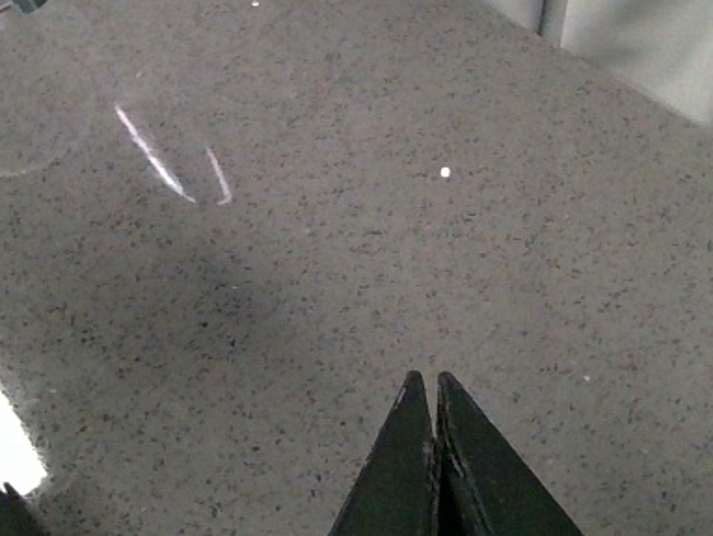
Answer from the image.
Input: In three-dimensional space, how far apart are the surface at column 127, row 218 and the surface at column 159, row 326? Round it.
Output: 3 inches
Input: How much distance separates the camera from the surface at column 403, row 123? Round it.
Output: 16 inches
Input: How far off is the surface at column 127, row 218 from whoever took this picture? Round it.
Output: 16 inches
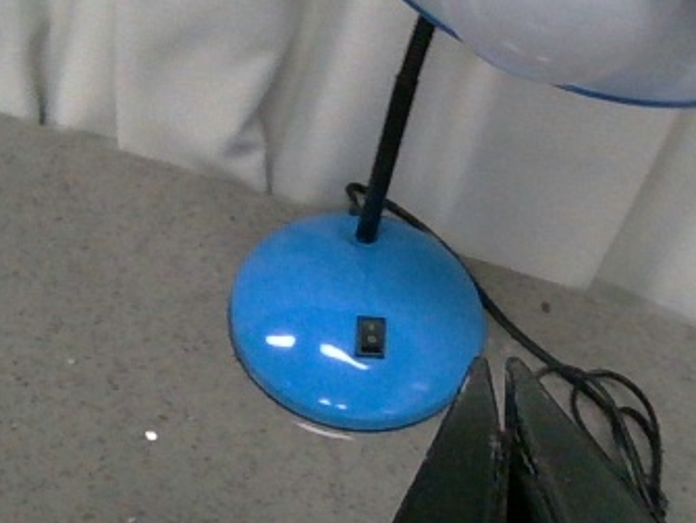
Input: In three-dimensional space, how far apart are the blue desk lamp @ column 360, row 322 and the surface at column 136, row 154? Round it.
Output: 8 inches
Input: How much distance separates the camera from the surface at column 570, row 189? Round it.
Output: 18 inches
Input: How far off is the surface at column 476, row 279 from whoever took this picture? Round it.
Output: 20 inches
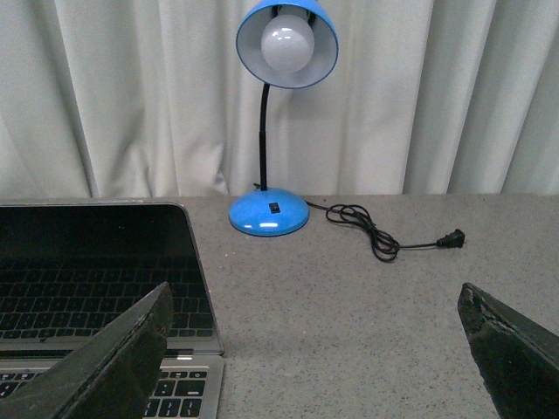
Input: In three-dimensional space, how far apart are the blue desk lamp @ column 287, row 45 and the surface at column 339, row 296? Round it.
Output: 12 inches
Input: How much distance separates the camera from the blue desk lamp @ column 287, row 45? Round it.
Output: 15 inches
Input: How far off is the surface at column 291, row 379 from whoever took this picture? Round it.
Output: 14 inches
